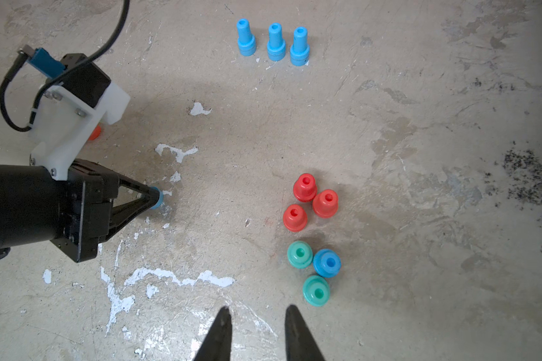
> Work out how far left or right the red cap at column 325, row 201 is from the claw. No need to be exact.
right: 7 cm
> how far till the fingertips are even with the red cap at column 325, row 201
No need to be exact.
12 cm
